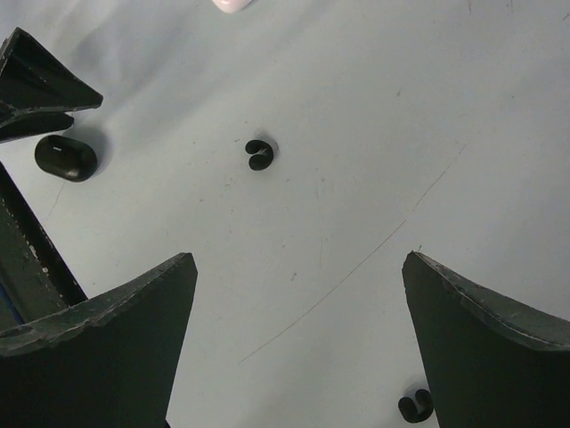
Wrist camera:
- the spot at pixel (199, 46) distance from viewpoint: 35.2cm
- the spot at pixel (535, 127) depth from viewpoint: 26.7cm
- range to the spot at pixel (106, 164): 38.2cm
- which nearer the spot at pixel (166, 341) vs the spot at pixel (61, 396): the spot at pixel (61, 396)
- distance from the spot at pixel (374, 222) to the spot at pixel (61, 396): 25.9cm
